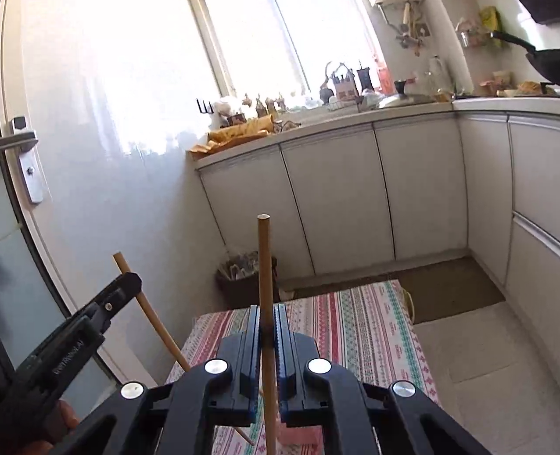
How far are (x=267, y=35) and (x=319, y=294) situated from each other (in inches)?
65.99

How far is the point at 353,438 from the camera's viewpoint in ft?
0.156

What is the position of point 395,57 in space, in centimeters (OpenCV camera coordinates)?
(71.5, -105.7, 131.3)

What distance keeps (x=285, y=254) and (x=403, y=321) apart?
786 mm

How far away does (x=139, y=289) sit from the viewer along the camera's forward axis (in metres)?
0.191

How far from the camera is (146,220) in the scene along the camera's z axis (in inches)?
32.08

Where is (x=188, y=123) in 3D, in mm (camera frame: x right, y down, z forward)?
(-441, -520, 1214)

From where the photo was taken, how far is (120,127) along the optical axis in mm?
747

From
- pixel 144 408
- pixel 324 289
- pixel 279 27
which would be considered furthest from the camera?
pixel 279 27

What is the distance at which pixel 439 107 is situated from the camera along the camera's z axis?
919 mm

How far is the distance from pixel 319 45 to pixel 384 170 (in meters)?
1.057

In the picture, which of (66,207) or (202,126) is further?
(202,126)

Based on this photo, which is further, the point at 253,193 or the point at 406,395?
the point at 253,193

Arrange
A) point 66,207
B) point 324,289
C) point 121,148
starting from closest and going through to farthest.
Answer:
point 66,207, point 121,148, point 324,289

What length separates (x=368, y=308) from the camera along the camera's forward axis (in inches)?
25.36

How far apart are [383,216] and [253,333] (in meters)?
1.161

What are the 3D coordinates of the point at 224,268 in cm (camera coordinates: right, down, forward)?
(-25.8, 18.7, 122.1)

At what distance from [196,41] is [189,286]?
62.81 inches

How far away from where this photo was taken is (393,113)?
98.0cm

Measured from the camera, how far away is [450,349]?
0.736 metres

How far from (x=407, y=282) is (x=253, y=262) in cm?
73.9

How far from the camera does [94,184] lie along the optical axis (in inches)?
24.26

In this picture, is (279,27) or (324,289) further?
(279,27)
